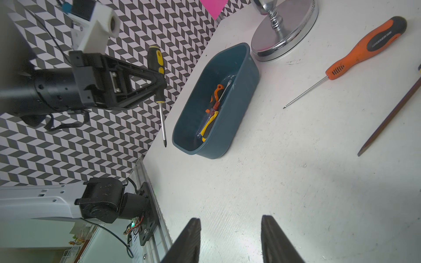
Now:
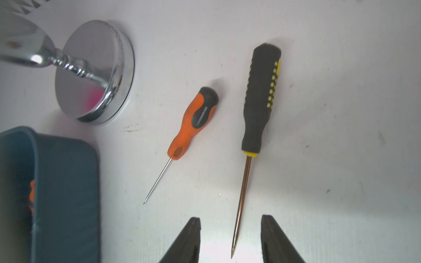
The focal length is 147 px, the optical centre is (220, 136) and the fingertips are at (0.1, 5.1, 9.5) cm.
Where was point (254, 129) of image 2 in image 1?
out of view
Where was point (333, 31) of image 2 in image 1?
out of view
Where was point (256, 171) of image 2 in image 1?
out of view
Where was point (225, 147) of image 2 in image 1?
[392, 73]
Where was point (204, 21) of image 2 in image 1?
out of view
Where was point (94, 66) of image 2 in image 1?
[283, 25]
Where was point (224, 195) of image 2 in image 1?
[370, 110]
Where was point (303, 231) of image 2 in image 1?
out of view
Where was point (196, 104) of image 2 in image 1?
[382, 27]
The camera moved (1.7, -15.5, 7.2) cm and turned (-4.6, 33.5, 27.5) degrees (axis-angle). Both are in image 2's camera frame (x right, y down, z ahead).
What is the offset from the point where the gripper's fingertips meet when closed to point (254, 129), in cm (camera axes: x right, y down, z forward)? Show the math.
Same point in image 1: out of view, so can't triangulate
Depth ≈ 12.8 cm
Right of the camera = (x - centre x) * depth / focal length = (254 - 220) * 12.8 / 147 = 3.0 cm
Down from the camera = (y - centre y) * depth / focal length = (129 - 136) * 12.8 / 147 = -0.6 cm
From the fingertips = (right, down, depth) - fingertips = (3.0, -0.6, 12.8) - (0.1, 5.1, 9.5) = (2.9, -5.7, 3.3) cm
Between the fingers? no
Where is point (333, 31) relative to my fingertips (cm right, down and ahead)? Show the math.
Same point in image 1: out of view, so can't triangulate
Depth ≈ 13.5 cm
Right of the camera ≈ 10.3 cm
Down from the camera ≈ -9.1 cm
From the fingertips = (right, down, depth) - fingertips = (10.3, -9.1, 13.5) - (0.1, 5.1, 9.5) = (10.2, -14.2, 4.0) cm
Between the fingers? no
